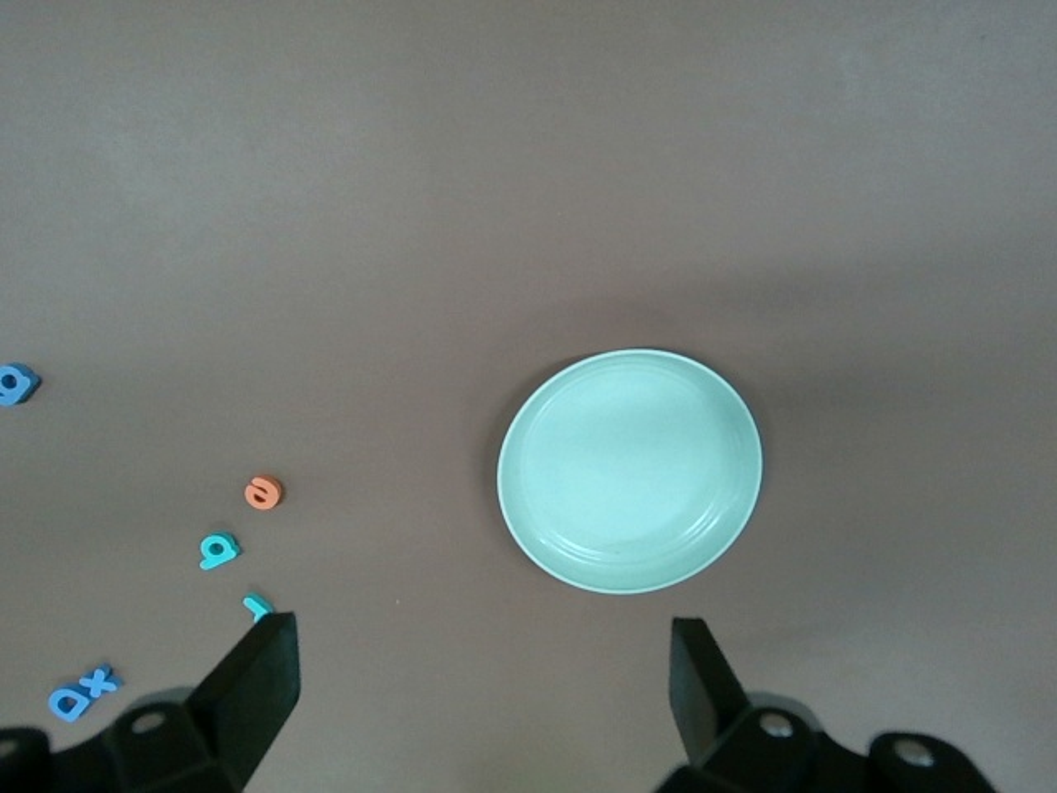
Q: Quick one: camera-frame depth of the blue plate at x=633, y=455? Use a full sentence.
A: Looking through the camera, the blue plate at x=633, y=455 is about 49.3 cm away.
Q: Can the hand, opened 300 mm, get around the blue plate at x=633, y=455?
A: yes
